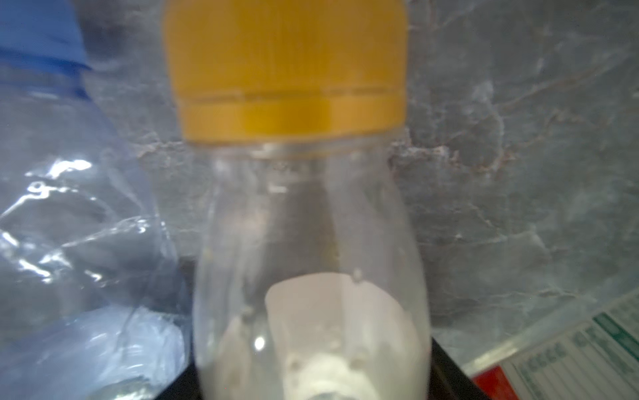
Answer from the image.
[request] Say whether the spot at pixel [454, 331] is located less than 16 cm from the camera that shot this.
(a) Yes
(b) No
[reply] (a) Yes
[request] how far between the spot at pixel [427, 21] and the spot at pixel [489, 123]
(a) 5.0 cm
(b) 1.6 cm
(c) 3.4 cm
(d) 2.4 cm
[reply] (c) 3.4 cm
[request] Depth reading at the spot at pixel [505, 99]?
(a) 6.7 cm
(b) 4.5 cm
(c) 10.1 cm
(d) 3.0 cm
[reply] (a) 6.7 cm
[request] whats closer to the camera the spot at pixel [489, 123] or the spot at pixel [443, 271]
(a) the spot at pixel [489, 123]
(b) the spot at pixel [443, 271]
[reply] (a) the spot at pixel [489, 123]
